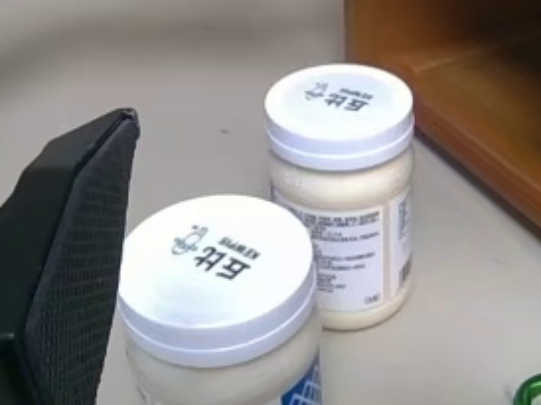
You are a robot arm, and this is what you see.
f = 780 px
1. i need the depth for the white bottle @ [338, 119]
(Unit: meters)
0.265 meters.
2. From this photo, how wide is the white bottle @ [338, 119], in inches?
1.9 inches.
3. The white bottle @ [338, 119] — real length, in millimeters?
97 millimeters.
